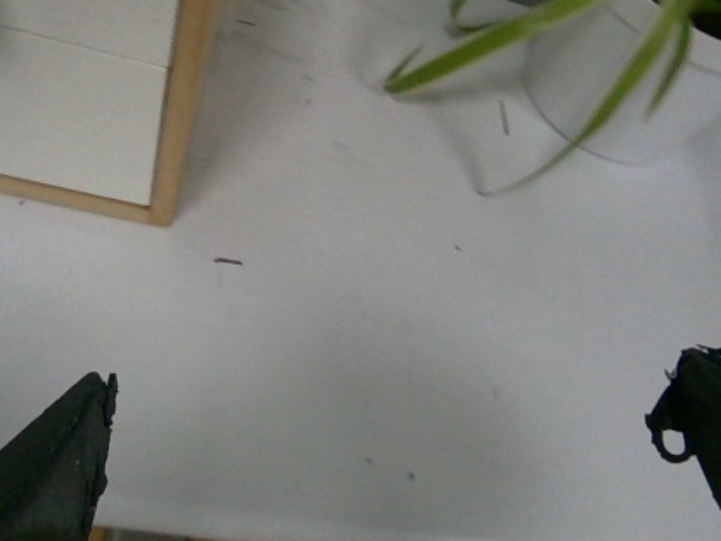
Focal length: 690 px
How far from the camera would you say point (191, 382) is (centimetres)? ~35.9 cm
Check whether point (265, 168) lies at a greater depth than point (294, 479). Yes
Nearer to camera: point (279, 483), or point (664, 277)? Point (279, 483)
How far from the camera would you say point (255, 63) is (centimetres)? ~51.2 cm
